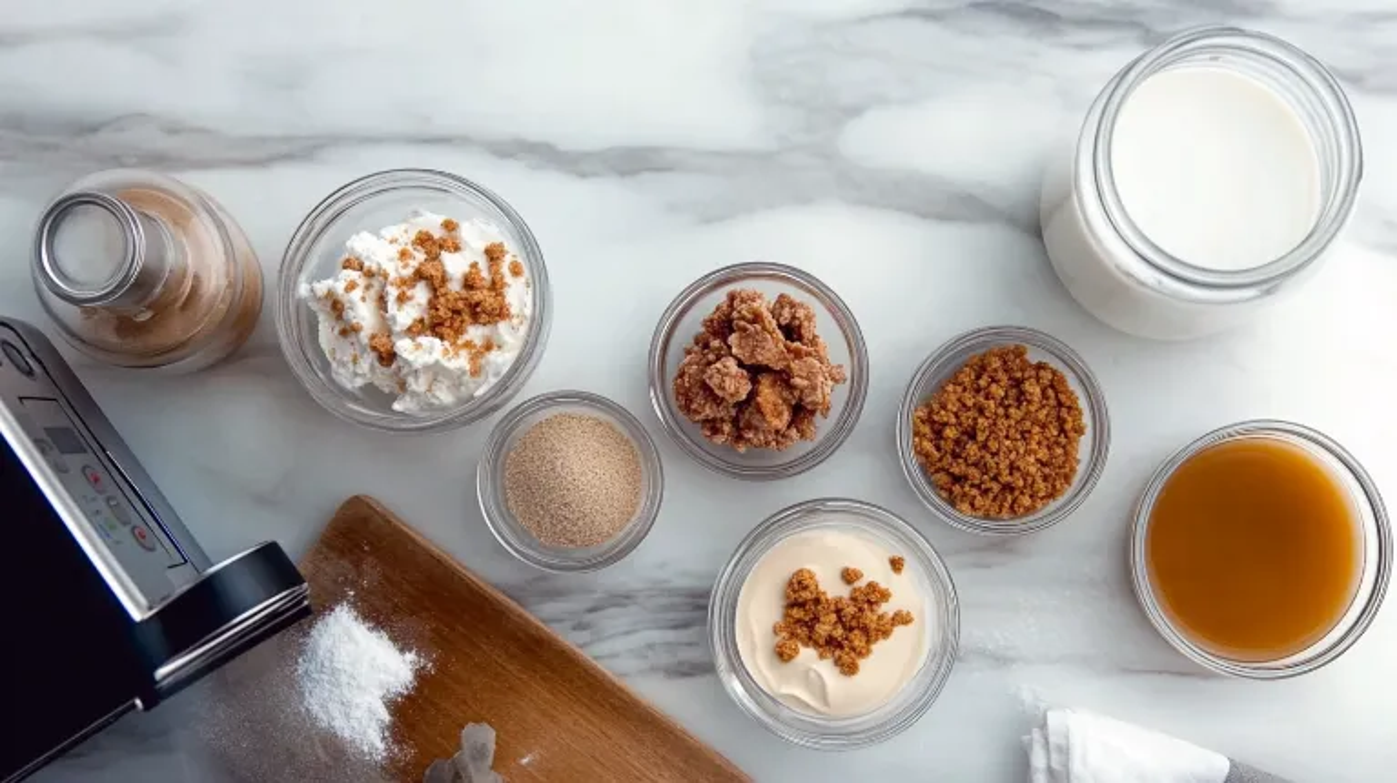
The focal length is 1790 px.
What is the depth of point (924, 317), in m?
0.68
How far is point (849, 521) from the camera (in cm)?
66.5
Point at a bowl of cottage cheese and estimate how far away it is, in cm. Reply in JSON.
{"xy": [412, 301], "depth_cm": 62.7}
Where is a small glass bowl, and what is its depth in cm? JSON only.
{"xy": [372, 217], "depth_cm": 67.9}
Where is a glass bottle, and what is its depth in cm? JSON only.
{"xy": [146, 272], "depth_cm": 60.5}
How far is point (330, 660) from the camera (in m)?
0.67
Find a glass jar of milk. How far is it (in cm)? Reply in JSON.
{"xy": [1201, 184], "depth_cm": 61.3}
